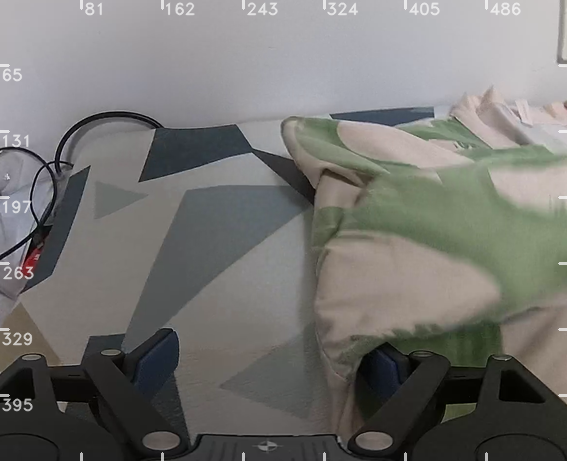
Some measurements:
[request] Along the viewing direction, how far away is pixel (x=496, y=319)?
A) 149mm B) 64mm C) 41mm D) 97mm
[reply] A) 149mm
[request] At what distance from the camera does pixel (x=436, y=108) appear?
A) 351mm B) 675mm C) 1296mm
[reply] A) 351mm
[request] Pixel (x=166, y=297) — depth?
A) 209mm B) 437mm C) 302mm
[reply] A) 209mm
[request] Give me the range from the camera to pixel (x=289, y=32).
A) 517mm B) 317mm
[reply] B) 317mm
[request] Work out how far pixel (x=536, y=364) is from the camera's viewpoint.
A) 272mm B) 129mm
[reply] B) 129mm
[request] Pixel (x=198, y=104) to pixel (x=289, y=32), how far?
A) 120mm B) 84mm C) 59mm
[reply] A) 120mm
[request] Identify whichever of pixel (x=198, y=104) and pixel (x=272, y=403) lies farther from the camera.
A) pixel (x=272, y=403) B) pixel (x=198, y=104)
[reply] B) pixel (x=198, y=104)
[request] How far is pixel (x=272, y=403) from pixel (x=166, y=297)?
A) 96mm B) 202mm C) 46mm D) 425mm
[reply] A) 96mm
